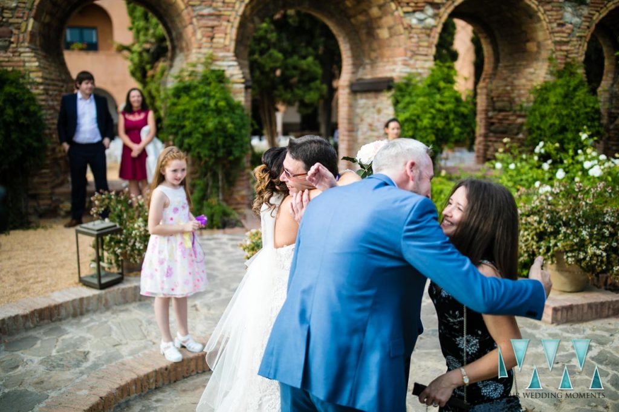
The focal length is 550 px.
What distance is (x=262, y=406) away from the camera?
3.09 metres

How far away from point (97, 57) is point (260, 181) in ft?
77.4

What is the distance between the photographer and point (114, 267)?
6.34 metres

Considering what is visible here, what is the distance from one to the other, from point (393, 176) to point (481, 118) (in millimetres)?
12521

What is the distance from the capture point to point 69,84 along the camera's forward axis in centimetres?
967

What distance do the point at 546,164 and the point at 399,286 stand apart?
571 cm

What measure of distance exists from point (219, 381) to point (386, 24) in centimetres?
891

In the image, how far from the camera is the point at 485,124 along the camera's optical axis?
1387 cm

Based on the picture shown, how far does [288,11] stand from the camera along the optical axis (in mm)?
14680

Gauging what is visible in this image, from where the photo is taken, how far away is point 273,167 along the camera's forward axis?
322cm

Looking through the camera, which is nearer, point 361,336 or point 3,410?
point 361,336

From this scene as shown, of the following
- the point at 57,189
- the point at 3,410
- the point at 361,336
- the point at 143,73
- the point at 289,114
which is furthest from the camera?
the point at 289,114

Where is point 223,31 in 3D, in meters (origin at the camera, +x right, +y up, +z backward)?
(-1.45, 2.94, -9.26)

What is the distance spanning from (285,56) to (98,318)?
1117cm

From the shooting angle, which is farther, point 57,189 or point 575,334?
point 57,189

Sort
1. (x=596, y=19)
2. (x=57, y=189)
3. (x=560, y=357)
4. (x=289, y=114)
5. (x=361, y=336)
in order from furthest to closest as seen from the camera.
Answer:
(x=289, y=114) > (x=596, y=19) > (x=57, y=189) > (x=560, y=357) > (x=361, y=336)

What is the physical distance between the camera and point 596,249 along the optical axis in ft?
16.9

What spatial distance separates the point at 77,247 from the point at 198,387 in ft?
7.23

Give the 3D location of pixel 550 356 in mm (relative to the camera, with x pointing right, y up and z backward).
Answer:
(1077, -670, -2455)

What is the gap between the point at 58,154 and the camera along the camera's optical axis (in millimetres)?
9375

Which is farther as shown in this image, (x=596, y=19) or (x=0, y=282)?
(x=596, y=19)

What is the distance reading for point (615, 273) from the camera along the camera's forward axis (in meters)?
5.17

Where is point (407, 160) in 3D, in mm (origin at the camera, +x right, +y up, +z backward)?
(401, 184, -2248)
